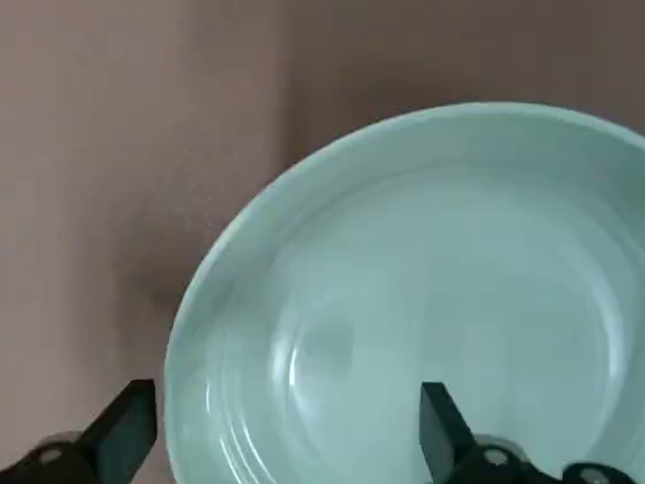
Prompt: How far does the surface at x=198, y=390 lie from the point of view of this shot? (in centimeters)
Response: around 15.5 cm

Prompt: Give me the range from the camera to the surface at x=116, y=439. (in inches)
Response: around 4.4 in

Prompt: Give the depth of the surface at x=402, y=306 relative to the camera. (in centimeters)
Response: around 16.6 cm

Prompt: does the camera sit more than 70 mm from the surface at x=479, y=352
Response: yes

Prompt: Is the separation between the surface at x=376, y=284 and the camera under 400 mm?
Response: yes

